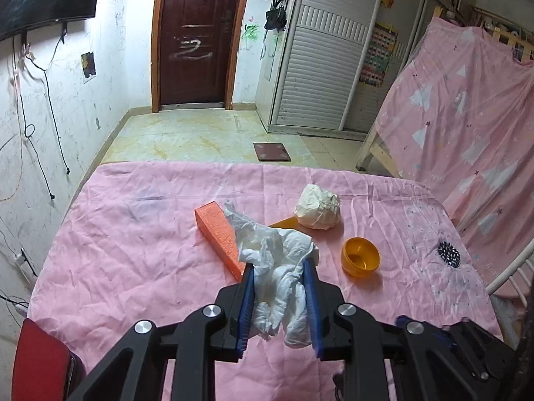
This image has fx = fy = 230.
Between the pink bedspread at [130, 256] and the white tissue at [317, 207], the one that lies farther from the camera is the white tissue.
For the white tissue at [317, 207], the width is 5 cm.
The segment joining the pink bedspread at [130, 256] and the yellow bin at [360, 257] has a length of 24 cm.
